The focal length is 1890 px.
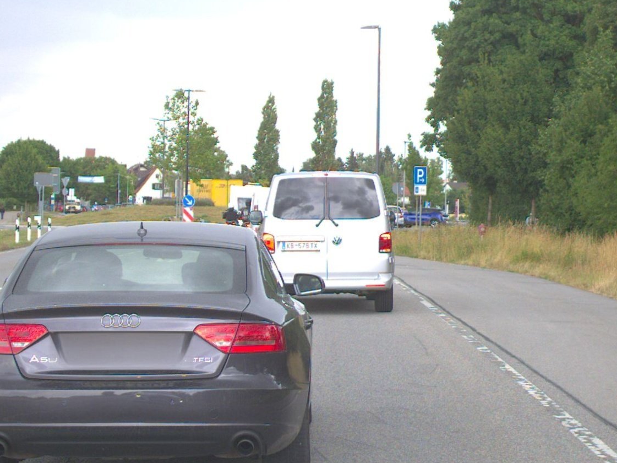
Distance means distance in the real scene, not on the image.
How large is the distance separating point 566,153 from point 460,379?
146 feet

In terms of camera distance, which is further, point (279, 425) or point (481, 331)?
point (481, 331)

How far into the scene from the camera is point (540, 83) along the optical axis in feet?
226

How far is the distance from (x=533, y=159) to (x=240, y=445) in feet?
195

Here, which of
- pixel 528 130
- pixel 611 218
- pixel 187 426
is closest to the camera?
pixel 187 426

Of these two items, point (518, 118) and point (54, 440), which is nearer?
point (54, 440)

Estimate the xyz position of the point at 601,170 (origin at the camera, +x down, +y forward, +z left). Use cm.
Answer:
(-184, 5736, -892)

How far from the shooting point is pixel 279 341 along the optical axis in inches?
357

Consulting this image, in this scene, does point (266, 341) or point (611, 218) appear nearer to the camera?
point (266, 341)

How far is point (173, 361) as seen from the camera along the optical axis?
8944mm

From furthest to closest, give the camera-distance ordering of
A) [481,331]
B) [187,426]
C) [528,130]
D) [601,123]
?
1. [528,130]
2. [601,123]
3. [481,331]
4. [187,426]

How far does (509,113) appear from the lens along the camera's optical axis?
7416cm

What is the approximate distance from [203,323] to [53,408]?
2.64 feet

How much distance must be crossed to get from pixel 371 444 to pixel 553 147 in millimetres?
50943

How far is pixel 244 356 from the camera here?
9037 millimetres

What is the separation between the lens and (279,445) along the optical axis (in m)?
8.96

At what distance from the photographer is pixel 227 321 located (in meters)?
8.94

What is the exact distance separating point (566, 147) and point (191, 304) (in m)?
53.6

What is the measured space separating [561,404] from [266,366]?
229 inches

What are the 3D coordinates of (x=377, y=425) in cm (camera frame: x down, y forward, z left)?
(132, 1289, -47)

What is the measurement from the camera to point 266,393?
29.4 ft

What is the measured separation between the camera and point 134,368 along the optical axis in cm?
894

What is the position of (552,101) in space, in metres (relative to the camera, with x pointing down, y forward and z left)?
(-4.69, 68.29, -8.87)
